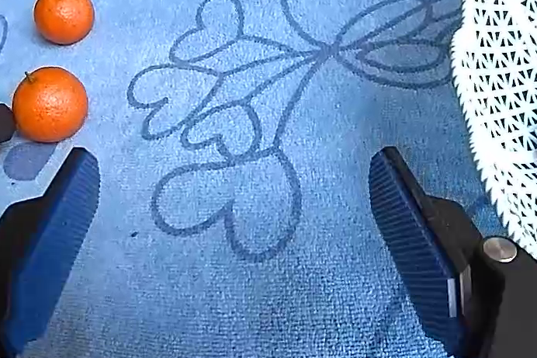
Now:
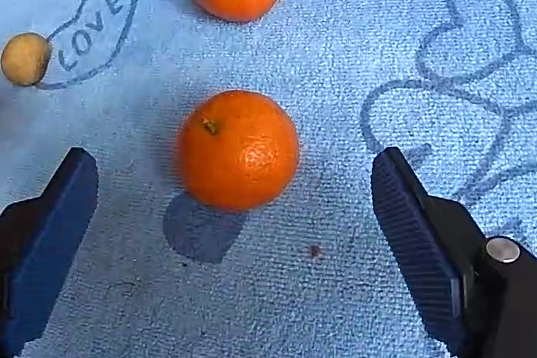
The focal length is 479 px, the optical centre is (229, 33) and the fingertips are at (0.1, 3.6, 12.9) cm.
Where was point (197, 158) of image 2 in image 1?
[20, 103]
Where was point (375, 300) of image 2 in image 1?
[123, 190]
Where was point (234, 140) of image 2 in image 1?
[38, 90]
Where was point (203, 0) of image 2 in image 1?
[42, 30]
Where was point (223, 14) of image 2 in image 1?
[54, 38]
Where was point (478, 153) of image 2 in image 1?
[198, 99]
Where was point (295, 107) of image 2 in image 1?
[90, 88]
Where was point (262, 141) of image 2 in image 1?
[61, 90]
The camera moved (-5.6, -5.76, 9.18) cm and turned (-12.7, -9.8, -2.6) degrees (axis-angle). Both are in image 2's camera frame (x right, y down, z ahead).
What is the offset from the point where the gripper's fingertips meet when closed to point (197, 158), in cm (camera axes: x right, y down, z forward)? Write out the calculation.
In image 1: (20, 103)
Lens distortion: noticeable, but triangulation still works here
Corrected for the turn = (20, 103) rotated by (12.7, 9.8, 2.6) degrees = (112, -12)
Disparity in y = -12 − 158 = -170 px
Pixels from centre = -12 − 33 = -45 px
Depth = (focal length × move down − pixels from centre × move ahead) / disparity = (479 × (-5.76) − (-45) × 9.18) / (-170) = (-2759.04 − (-413.1)) / (-170) = -2345.94 / (-170) = 13.8 cm
Right of the camera = (x − centre x) × depth / focal length = (197 − 229) × 13.8 / 479 = -0.9 cm
Down from the camera = (y − centre y) × depth / focal length = (158 − 33) × 13.8 / 479 = 3.6 cm
From the fingertips = (right, down, depth) − fingertips = (-0.9, 3.6, 13.8) − (0.1, 3.6, 12.9) = (-1.0, 0.0, 0.9) cm
If I closed now, would that point be between the fingertips? maybe
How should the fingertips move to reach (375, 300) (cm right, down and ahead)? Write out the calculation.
In image 1: (123, 190)
Lens distortion: too large to triangulate
Depth by eye ≈ 12.0 cm
Right of the camera ≈ 4.3 cm
Down from the camera ≈ 7.9 cm
From the fingertips = (right, down, depth) − fingertips = (4.3, 7.9, 12.0) − (0.1, 3.6, 12.9) = (4.2, 4.3, -0.9) cm
If I closed now, would that point be between the fingertips? no
